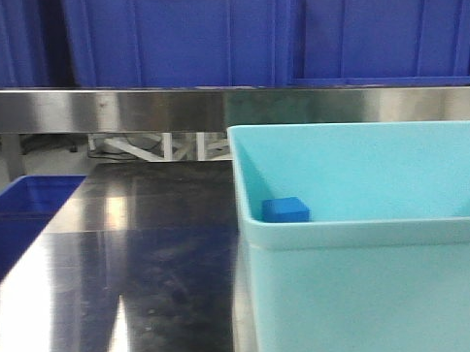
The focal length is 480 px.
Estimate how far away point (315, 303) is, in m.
0.25
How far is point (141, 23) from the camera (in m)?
0.70
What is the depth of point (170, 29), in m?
0.70
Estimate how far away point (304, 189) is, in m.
0.47
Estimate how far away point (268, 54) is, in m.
0.72
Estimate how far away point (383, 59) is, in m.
0.85
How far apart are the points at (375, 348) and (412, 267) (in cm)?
5.4
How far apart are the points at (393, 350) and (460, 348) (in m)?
0.04
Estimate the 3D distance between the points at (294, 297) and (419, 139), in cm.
28.5
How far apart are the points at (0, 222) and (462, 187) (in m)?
1.02
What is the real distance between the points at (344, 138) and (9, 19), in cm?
51.9
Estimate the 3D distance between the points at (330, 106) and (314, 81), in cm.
17.5
